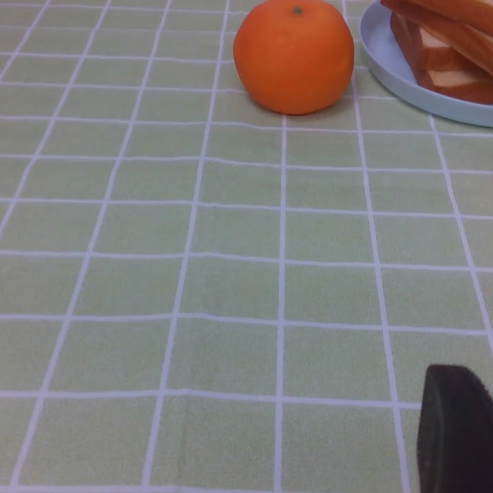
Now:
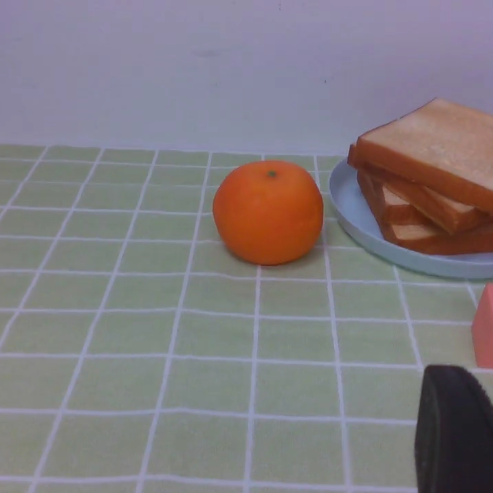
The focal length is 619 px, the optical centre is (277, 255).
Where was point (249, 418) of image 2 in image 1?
[280, 263]
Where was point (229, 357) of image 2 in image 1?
[257, 206]
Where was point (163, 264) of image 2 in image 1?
[184, 113]
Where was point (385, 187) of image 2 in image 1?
[422, 28]
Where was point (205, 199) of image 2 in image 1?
[225, 46]
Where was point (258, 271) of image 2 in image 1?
[284, 121]
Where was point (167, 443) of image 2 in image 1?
[197, 286]
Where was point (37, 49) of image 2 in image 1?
out of view
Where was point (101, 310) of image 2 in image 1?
[122, 158]
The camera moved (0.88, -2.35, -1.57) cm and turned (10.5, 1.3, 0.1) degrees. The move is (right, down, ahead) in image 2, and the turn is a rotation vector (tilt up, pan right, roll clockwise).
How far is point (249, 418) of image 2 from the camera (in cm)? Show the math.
Match in image 1: (280, 263)
Lens distortion: small
With the camera's turn undone = (280, 263) rotated by (-10.5, -1.3, -0.1) degrees = (266, 378)
Disparity in y = 378 - 418 = -40 px
Pixels from centre = 378 - 255 = 123 px
Depth = (focal length * move down - pixels from centre * move ahead) / disparity = (619 * (-2.35) - 123 * (-1.57)) / (-40) = (-1454.65 - (-193.11)) / (-40) = -1261.54 / (-40) = 31.5 cm
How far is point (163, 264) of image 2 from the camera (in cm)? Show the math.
Match in image 1: (184, 113)
Lens distortion: small
With the camera's turn undone = (184, 113) rotated by (-10.5, -1.3, -0.1) degrees = (172, 229)
Disparity in y = 229 - 264 = -35 px
Pixels from centre = 229 - 255 = -26 px
Depth = (focal length * move down - pixels from centre * move ahead) / disparity = (619 * (-2.35) - (-26) * (-1.57)) / (-35) = (-1454.65 - 40.82) / (-35) = -1495.47 / (-35) = 42.7 cm
